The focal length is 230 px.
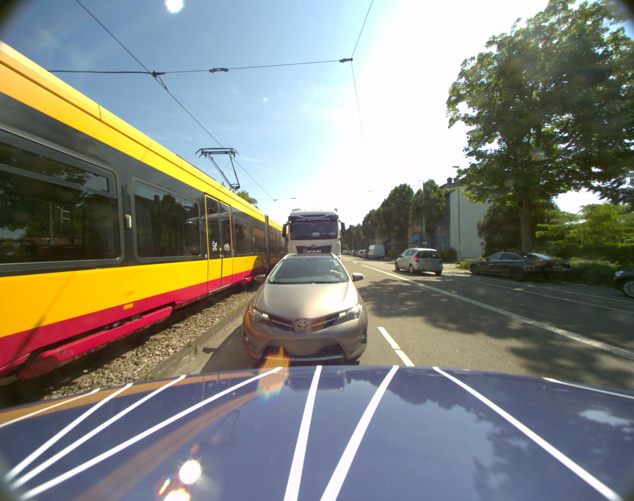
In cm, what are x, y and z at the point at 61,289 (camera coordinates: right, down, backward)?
(-268, 41, -241)

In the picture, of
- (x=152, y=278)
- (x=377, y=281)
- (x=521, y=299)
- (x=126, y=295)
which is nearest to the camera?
(x=126, y=295)

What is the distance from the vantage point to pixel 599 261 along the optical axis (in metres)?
13.1

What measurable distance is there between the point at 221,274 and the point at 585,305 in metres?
10.6

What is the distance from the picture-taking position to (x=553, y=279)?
994cm

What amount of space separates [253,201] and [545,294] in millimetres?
61898

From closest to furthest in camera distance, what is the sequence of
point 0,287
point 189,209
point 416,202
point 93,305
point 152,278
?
point 0,287 → point 93,305 → point 152,278 → point 189,209 → point 416,202

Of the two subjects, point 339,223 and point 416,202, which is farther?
point 416,202

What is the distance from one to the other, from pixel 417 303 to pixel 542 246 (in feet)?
60.5

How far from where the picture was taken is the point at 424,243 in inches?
1214

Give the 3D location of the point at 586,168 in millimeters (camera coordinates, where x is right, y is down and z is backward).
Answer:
(15358, -4660, -12749)

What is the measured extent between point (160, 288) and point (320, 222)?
23.3 ft

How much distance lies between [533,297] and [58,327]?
11.2 metres

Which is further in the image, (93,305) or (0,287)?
(93,305)

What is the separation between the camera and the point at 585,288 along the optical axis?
9.54m

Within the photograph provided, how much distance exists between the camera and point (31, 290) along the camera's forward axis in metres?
2.16

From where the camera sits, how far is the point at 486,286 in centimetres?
994

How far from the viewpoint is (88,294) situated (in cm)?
268

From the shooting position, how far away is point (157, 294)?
3809mm

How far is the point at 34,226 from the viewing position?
4.17 m

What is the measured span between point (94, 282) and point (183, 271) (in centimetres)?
169

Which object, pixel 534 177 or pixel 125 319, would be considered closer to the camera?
pixel 125 319

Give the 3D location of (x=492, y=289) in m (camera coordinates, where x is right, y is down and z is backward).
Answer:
(7.25, 1.59, -9.22)
